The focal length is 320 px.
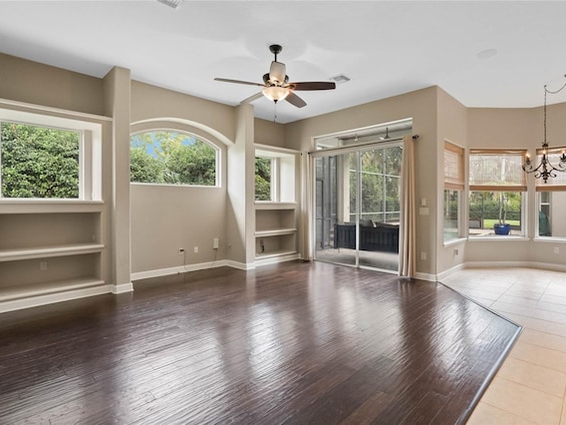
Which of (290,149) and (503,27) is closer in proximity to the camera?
(503,27)

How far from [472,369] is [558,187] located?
214 inches

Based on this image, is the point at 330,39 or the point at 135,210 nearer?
the point at 330,39

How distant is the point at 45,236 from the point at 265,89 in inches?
143

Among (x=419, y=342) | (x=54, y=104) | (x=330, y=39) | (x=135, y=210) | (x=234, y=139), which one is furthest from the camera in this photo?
(x=234, y=139)

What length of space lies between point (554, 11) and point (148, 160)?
5.74 metres

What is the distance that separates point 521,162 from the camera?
6299 millimetres

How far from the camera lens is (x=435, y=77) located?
4.80 meters

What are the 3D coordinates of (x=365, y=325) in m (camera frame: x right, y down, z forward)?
(0.88, 1.21, 3.38)

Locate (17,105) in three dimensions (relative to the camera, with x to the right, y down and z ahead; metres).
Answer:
(-3.23, -1.30, 3.93)

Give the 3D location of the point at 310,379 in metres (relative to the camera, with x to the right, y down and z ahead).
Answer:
(0.21, 1.24, 2.36)

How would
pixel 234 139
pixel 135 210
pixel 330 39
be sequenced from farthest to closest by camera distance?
pixel 234 139 → pixel 135 210 → pixel 330 39

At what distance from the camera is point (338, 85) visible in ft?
17.0

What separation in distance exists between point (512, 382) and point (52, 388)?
131 inches

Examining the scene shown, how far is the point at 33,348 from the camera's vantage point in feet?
9.47

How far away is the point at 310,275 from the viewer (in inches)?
225

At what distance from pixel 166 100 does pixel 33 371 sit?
434 cm

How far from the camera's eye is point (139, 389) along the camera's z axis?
2.25m

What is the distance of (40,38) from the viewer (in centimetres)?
379

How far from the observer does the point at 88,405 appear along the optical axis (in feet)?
6.82

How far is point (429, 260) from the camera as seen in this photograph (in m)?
5.29

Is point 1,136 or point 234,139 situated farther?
point 234,139

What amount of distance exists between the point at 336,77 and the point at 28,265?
5077mm
